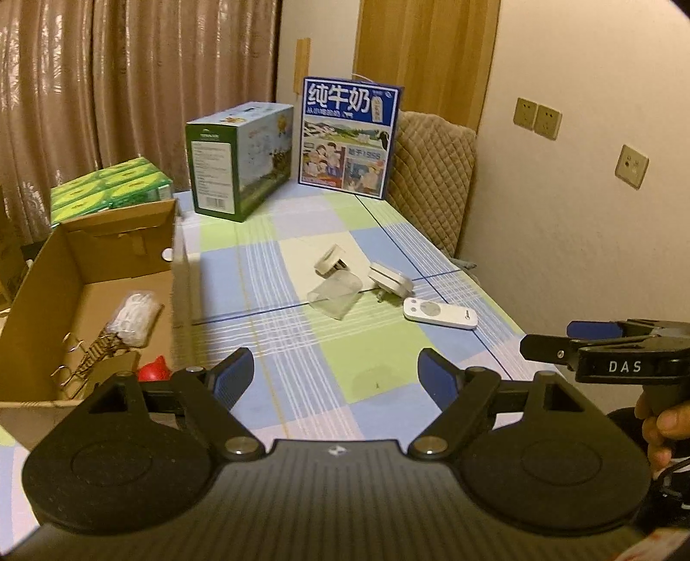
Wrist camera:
Now determine: the white remote or the spot at pixel (515, 99), which is farther from the camera? Use a full sentence. If it isn't there, say "none".
Of the white remote and the spot at pixel (515, 99), the more distant from the viewpoint is the spot at pixel (515, 99).
Tell me the distance from the viewpoint to the spot at pixel (394, 296). Use a full sentence.
In camera coordinates, the spot at pixel (394, 296) has a depth of 49.7 cm.
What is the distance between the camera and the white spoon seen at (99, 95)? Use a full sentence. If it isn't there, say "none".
none
Point to an open cardboard box, then give the depth in centimeters. If it isn't there, say "none".
(93, 255), 40.8 cm
Where in the image do you see a white plug adapter, and how far from the camera (in centimeters)? If it isn't there, say "none".
(389, 279), 45.3 cm
Out of the spot at pixel (242, 294) and the spot at pixel (214, 146), which one is the farther away? Use a full sentence.
Between the spot at pixel (242, 294) and the spot at pixel (214, 146), the one lying at greater depth is the spot at pixel (214, 146).
